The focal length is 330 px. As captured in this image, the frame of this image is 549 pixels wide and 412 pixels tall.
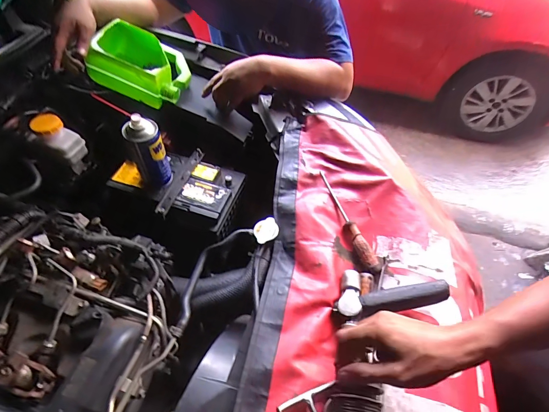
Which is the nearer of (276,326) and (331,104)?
(276,326)

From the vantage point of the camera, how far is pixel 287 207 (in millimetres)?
646

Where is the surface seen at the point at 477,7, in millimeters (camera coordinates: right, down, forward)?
(1302, -1265, 2083)

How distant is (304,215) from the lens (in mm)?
625

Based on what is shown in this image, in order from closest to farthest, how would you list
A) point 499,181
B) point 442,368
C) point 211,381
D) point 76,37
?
point 442,368
point 211,381
point 76,37
point 499,181

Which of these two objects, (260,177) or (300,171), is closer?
(300,171)

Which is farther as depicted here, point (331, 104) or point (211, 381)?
point (331, 104)

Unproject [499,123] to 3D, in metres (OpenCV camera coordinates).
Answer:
(1.643, -0.601, 2.363)

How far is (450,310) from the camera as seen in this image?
0.543 metres

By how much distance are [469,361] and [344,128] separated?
1.761ft

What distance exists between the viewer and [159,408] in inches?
25.88

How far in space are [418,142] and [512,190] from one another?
27.21 inches

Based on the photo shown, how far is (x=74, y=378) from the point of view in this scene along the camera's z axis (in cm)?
47.1

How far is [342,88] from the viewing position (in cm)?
83.1

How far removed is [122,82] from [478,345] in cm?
79.9

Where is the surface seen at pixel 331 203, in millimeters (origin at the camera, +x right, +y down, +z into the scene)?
(112, -5, 654)

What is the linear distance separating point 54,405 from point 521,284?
1920mm

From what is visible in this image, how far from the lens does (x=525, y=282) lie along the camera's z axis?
1.615 m

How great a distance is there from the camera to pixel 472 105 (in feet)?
7.507

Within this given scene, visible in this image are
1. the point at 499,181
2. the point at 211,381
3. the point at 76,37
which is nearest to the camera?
the point at 211,381

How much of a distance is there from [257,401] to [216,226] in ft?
1.161

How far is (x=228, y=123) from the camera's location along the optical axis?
793mm

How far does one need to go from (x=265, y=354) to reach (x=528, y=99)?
8.475 feet
